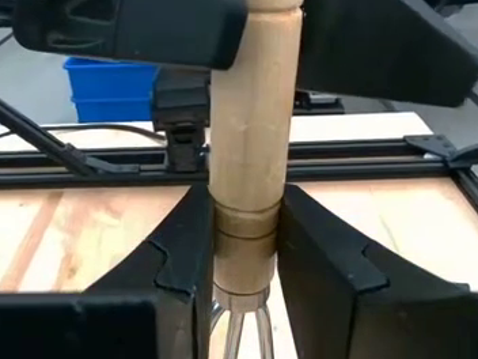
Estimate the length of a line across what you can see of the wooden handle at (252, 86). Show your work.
Actual size ≈ 1.6 cm
Edge pixels: (212, 86), (294, 88)
Size in pixels = √((294 - 212)² + (88 - 86)²) = 82 px
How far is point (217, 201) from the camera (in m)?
0.096
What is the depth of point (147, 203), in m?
0.587
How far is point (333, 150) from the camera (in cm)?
63.9
